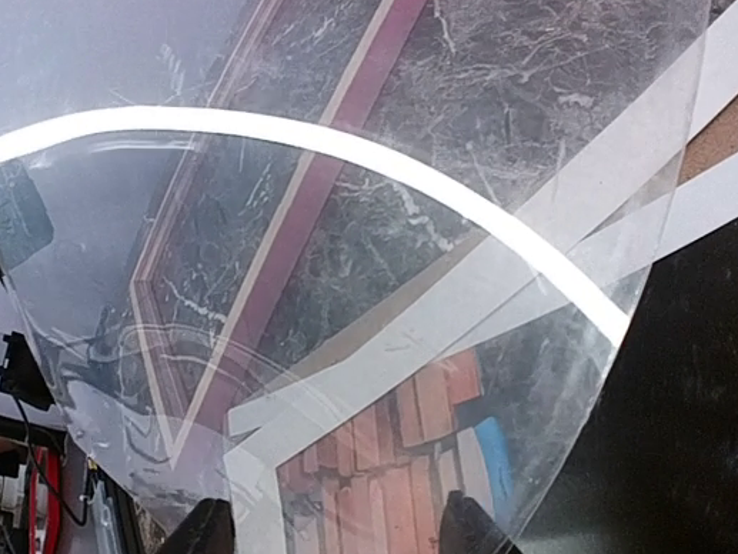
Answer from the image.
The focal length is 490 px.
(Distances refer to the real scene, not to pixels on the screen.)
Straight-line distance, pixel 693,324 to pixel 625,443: 3.5 centimetres.
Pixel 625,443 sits 11.3 centimetres from the camera.
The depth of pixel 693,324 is 10.8 centimetres.
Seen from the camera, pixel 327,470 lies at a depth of 20.2 centimetres.
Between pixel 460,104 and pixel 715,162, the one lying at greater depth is pixel 460,104.
